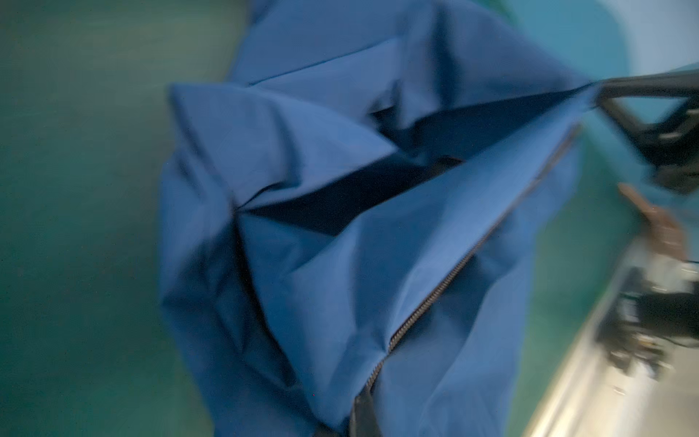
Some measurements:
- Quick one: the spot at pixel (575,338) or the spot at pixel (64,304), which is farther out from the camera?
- the spot at pixel (575,338)
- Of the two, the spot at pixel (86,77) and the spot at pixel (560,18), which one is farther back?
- the spot at pixel (560,18)
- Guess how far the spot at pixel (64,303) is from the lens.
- about 0.174 m
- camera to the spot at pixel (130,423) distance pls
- about 0.170 m
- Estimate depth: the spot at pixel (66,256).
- about 0.181 m
